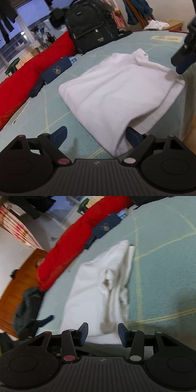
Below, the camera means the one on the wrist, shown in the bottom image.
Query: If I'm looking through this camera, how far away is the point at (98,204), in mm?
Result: 727
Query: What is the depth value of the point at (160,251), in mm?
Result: 192
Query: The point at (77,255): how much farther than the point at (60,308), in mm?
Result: 403
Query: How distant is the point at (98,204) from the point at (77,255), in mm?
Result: 498
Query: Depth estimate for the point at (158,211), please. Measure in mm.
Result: 283
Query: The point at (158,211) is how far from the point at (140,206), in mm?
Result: 273
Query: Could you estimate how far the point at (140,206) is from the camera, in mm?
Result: 467
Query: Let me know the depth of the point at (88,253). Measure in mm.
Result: 630
